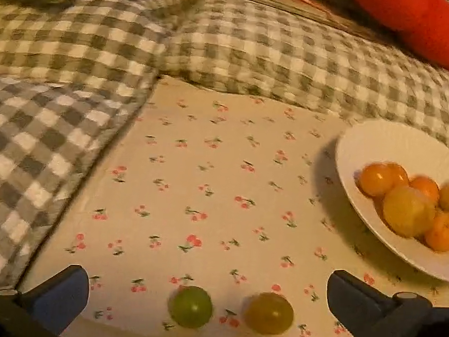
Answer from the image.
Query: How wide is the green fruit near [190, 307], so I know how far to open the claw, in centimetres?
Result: approximately 2.8 centimetres
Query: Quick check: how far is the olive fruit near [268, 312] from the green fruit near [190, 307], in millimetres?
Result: approximately 51 millimetres
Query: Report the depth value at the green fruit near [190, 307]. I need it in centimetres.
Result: approximately 22.9 centimetres
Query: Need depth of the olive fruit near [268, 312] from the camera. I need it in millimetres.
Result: approximately 235 millimetres
